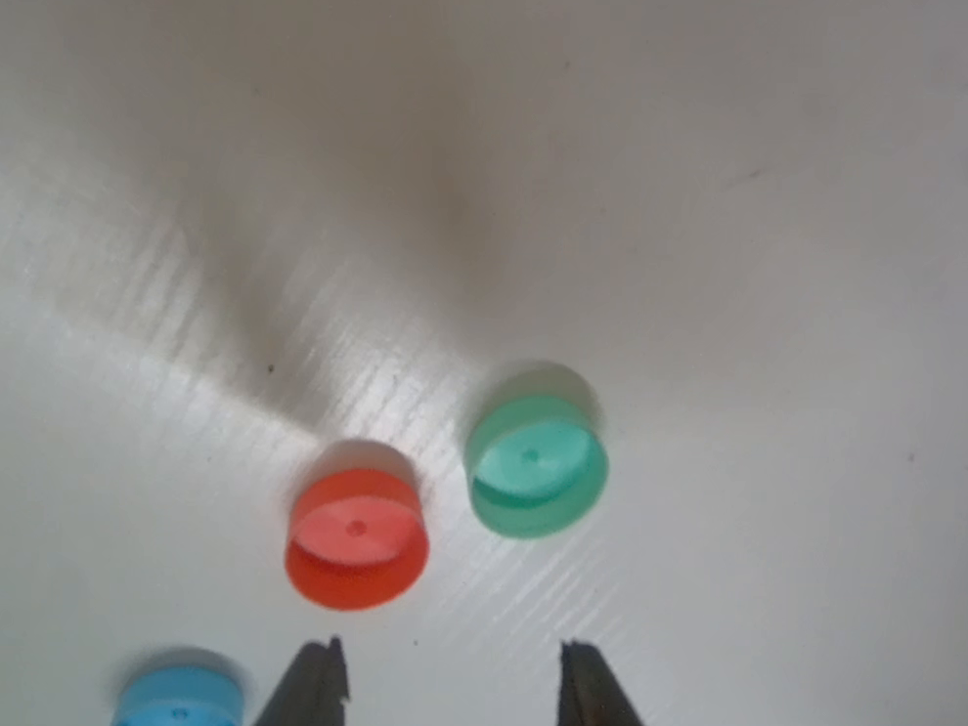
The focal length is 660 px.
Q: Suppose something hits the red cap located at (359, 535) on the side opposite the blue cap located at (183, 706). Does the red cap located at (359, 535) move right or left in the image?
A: left
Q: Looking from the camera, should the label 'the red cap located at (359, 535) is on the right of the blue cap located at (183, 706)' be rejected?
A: no
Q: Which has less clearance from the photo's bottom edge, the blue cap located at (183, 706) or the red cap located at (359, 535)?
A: the blue cap
